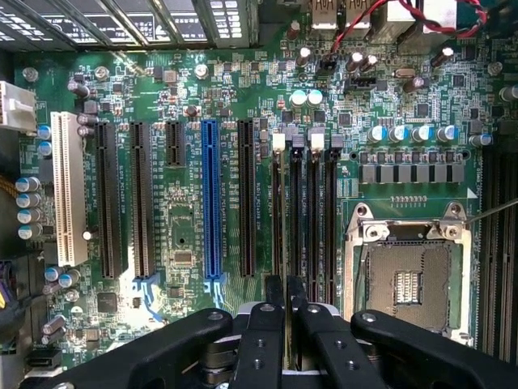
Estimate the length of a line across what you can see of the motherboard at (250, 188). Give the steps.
True size ≈ 27.3 cm
Edge pixels: (17, 202), (481, 176)
Size in pixels = √((481 − 17)² + (202 − 176)²) = 465 px
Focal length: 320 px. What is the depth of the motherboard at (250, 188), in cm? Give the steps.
Depth = focal length × true size ÷ size in pixels = 320 × 27.3 ÷ 465 = 18.8 cm
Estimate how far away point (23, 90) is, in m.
0.177
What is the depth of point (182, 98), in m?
0.187
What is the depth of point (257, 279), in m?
0.194
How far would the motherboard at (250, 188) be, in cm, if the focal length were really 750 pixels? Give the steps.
Depth = focal length × true size ÷ size in pixels = 750 × 27.3 ÷ 465 = 44.0 cm
